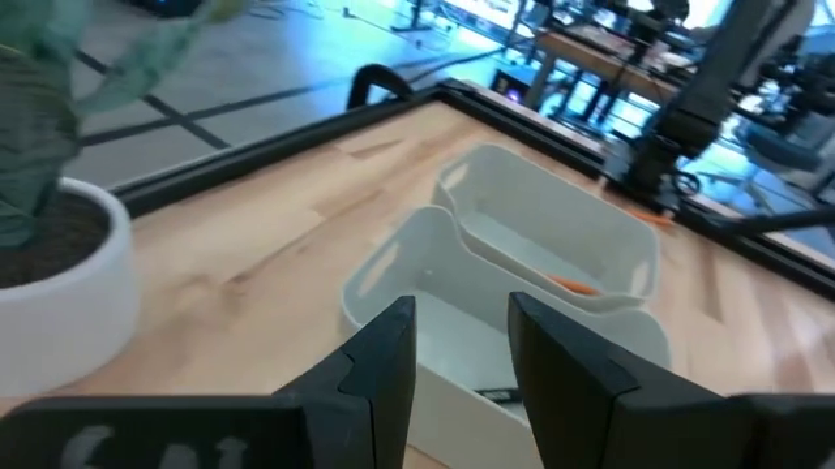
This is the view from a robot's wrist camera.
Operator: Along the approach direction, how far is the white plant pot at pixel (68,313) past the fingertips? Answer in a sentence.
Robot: It's 7.8 cm.
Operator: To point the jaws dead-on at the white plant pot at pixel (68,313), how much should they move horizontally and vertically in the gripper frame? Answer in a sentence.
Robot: It's 17.9 cm to the left and 4.6 cm down.
